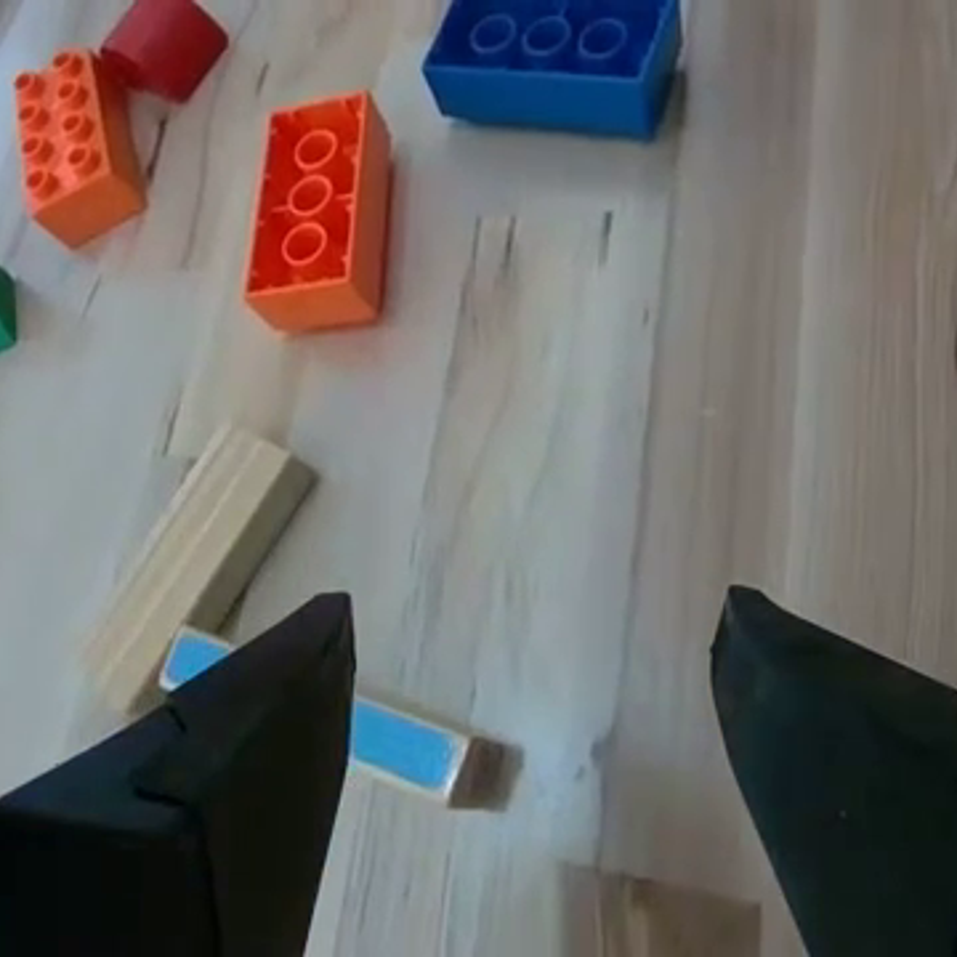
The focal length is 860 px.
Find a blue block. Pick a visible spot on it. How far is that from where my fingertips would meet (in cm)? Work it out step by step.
Where the fingertips would meet: at (529, 637), depth ≈ 11.0 cm
Blue block: at (551, 65), depth ≈ 23.0 cm
Forward = object depth - fingertip depth = 23.0 - 11.0 = 12.0 cm
Right of the fingertips ≈ 1.7 cm
Down from the fingertips ≈ -13.2 cm
Total distance = √(forward² + right² + down²) = √(12.0² + 1.7² + (-13.2)²) = 17.9 cm
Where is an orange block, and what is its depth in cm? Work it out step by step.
Location: (320, 221)
Opposite edges: (312, 327), (327, 99)
Size in pixels = √((327 - 312)² + (327 - 99)²) = 228 px
True size ≈ 6.8 cm
Distance from the camera = focal length × true size / size in pixels = 860 × 6.8 / 228 = 25.6 cm
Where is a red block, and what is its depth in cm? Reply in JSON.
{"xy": [166, 43], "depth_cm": 29.1}
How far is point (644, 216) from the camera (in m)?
0.228
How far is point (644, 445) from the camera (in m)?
0.206
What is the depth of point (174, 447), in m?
0.250
